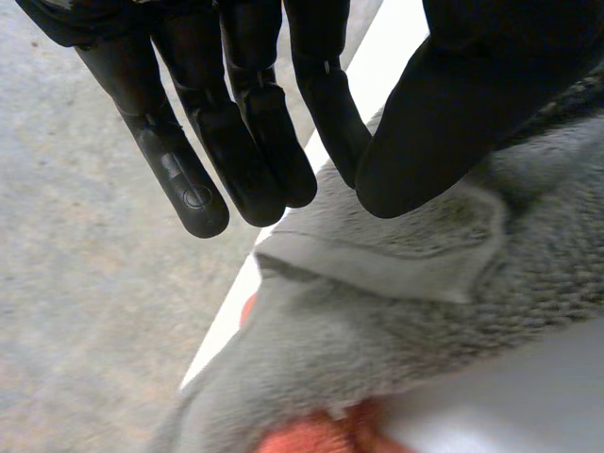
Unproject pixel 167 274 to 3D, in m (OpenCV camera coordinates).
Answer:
(-0.165, 0.054, 0.450)

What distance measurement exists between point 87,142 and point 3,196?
10.0cm

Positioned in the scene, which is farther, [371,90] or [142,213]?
[142,213]

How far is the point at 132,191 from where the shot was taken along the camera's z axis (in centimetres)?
43.4

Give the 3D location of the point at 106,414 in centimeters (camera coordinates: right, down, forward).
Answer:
(-22.9, 21.6, 42.8)

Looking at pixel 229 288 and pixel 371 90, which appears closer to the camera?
pixel 371 90

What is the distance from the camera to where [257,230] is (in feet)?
1.606

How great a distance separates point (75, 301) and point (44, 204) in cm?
11.3

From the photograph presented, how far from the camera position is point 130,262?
435 mm

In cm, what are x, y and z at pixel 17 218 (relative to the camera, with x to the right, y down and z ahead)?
(-30.6, -1.2, 39.3)

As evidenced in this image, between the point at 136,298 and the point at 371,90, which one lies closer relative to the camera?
the point at 371,90

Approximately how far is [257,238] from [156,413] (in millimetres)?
247

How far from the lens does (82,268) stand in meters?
0.416

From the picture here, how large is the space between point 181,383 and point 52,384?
13.8cm

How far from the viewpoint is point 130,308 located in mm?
436

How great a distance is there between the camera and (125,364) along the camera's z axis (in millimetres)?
435

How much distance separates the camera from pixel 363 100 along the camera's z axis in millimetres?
379

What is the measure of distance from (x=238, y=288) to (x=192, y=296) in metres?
0.063

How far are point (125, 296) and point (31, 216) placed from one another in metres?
0.131

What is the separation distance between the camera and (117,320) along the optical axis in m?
0.430

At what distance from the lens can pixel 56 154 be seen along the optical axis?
0.405 meters
